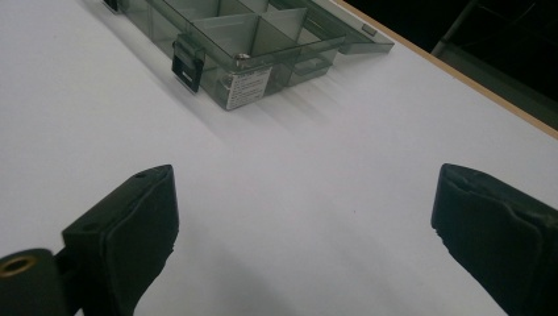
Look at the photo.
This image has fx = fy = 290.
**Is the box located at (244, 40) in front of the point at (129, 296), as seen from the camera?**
Nope.

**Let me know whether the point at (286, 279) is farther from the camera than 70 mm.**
Yep.

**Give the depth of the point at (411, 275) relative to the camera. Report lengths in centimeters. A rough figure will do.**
16 cm.

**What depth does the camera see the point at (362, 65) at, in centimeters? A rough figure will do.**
32 cm.

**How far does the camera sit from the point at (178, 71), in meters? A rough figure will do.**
0.20 m.

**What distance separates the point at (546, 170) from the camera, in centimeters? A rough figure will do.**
29 cm.

